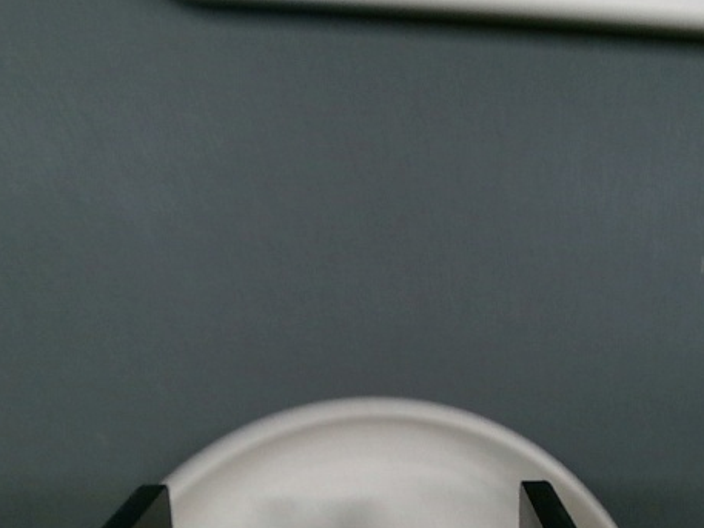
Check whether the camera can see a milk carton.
Nope

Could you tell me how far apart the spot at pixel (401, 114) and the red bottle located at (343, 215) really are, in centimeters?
Not in frame

